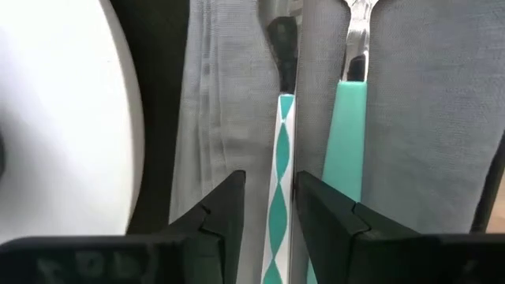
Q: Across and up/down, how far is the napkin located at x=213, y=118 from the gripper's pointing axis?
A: Left 2.8 cm / up 2.4 cm
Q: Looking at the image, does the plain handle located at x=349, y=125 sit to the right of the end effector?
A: Yes
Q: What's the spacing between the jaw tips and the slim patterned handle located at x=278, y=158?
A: 1.2 cm
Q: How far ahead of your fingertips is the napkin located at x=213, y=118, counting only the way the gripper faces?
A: 1.6 cm
